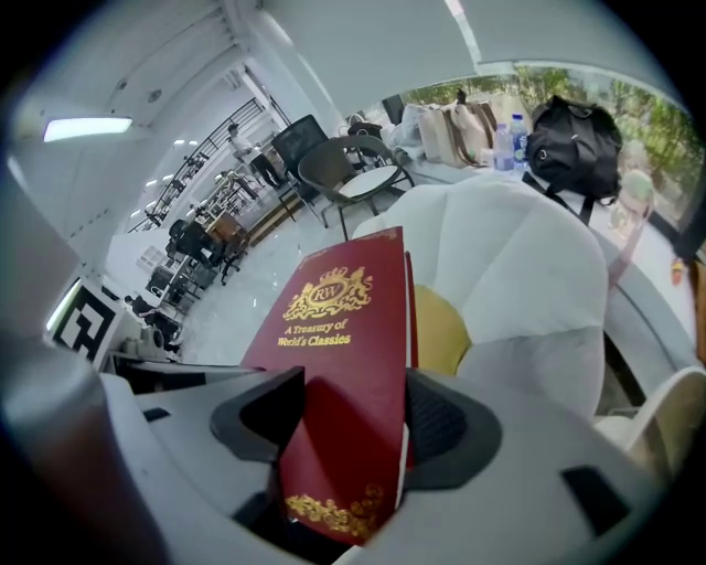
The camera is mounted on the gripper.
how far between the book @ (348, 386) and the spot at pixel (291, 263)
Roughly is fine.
About 1591 mm.
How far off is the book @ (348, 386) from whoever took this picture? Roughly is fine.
About 87 mm.
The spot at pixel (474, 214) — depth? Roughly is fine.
About 332 mm.
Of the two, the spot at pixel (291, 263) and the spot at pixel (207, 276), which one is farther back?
The spot at pixel (207, 276).
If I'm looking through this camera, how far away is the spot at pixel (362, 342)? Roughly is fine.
About 100 mm.
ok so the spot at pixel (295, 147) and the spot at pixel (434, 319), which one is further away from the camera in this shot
The spot at pixel (295, 147).
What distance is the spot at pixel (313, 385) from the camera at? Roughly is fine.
About 95 mm.
